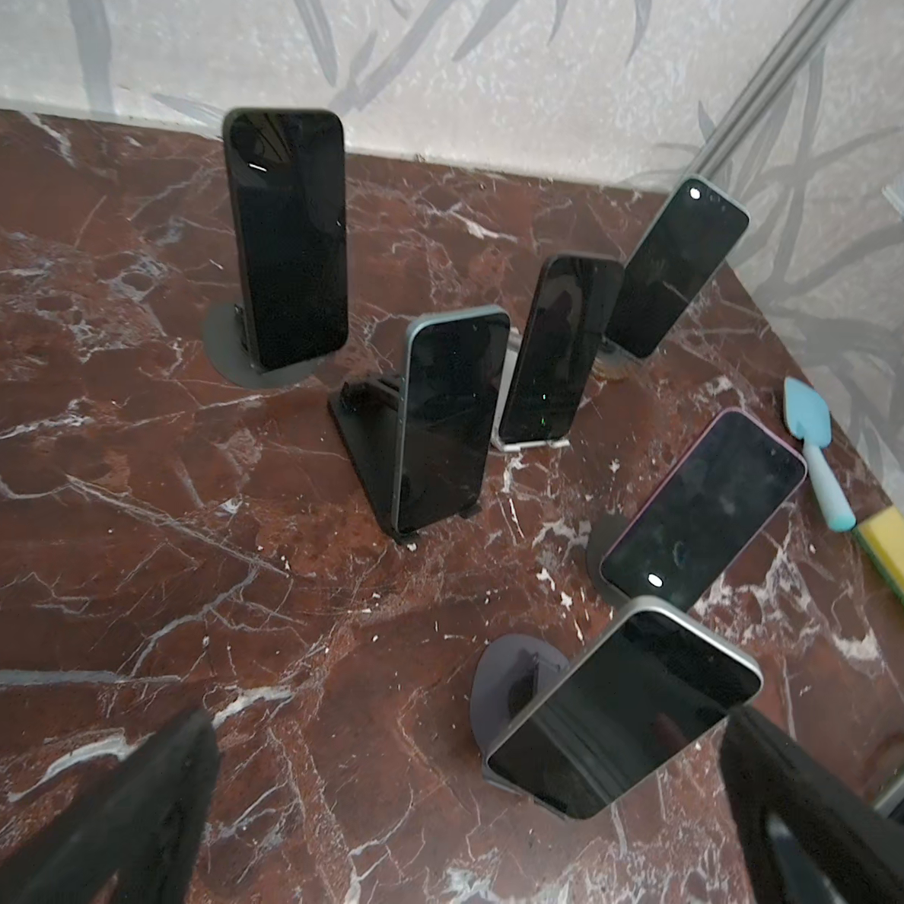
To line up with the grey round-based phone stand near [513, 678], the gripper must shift right.
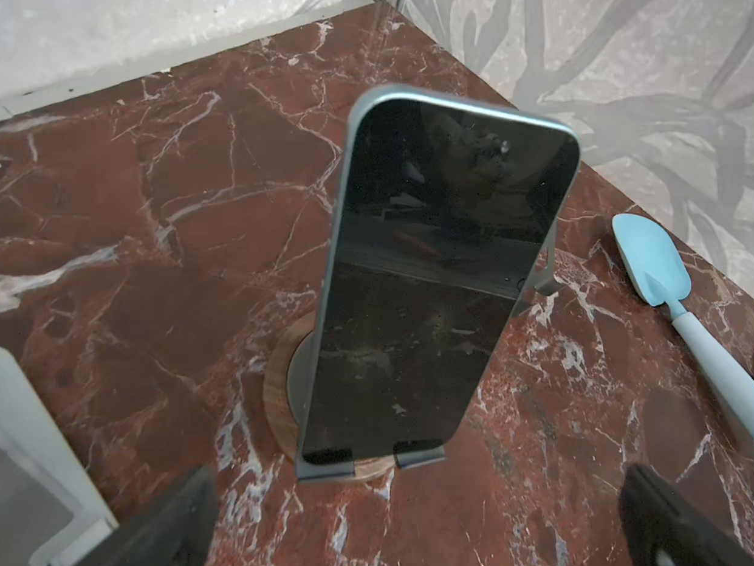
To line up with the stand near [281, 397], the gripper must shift left.
